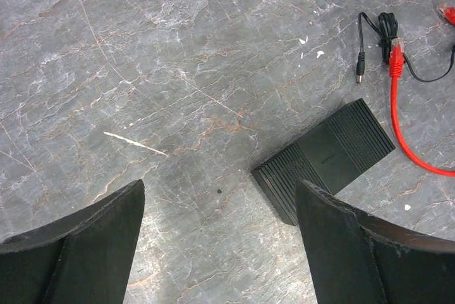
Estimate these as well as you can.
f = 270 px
(1) Nudging the red plug near (x=452, y=15) sideways with fingers on its right side in the camera's view: toward the gripper or away from the gripper?
Solution: toward the gripper
(2) If you subtract the horizontal image position of the red plug near (x=452, y=15) from that of the black plug near (x=361, y=53), measured from the left edge, is the result positive?
Solution: no
(3) From the camera's view, to which side is the black plug near (x=361, y=53) displaced from the gripper, left or right?
Solution: right
